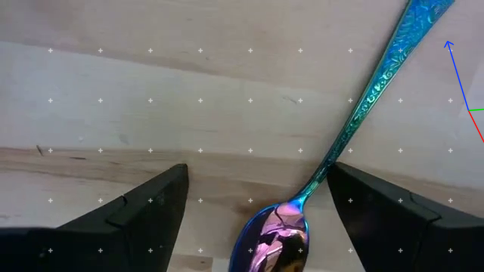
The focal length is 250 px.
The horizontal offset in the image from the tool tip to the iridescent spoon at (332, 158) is 3.3 cm to the right.
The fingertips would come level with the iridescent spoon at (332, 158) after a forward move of 1.0 cm.
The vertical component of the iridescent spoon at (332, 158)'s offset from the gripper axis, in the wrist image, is 0.4 cm up.
